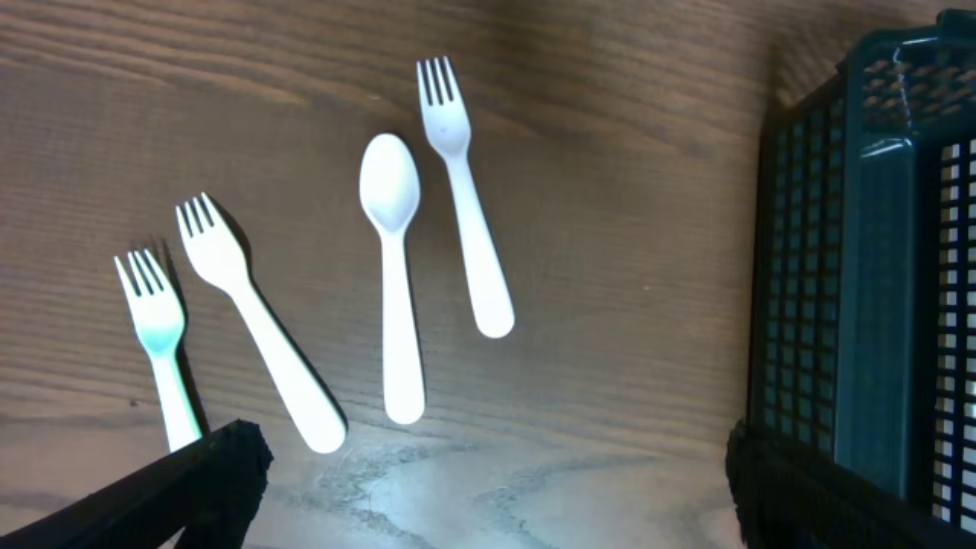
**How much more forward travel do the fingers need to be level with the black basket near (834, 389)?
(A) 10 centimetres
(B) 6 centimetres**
A

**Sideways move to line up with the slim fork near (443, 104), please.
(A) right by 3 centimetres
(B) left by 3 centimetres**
B

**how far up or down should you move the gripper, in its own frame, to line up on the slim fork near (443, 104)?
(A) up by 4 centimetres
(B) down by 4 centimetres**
A

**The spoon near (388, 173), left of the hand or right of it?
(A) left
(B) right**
A

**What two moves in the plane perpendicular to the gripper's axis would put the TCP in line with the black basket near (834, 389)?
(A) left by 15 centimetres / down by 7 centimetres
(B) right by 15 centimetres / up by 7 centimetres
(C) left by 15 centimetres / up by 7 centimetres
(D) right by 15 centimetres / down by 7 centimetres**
D

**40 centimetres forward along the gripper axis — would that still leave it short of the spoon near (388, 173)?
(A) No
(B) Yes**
A

